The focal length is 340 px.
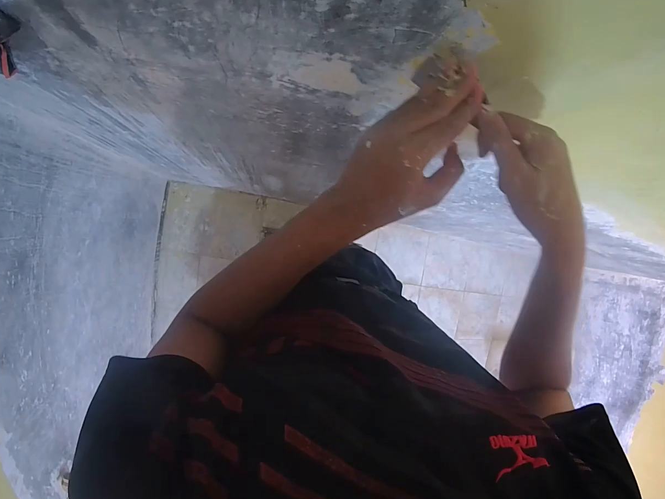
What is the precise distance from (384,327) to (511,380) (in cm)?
19.9

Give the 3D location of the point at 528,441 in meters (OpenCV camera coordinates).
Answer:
(0.132, 0.134, 0.177)

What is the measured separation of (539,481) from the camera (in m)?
0.15

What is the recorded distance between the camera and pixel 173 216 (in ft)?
6.62

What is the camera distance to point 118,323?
4.789ft

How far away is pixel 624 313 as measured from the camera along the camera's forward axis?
66.52 inches

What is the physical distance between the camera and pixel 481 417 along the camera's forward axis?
0.660 ft

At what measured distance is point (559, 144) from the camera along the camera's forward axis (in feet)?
0.74

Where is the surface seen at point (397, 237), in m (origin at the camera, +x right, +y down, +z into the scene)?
(0.440, -0.081, 2.257)

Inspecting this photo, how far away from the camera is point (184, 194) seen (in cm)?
201.1

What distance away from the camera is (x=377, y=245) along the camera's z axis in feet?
7.50

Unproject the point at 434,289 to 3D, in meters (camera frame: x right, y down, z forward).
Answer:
(0.763, 0.300, 2.460)

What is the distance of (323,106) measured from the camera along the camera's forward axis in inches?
17.19

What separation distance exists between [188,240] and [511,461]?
86.45 inches

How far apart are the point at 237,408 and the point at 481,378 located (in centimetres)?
19.7
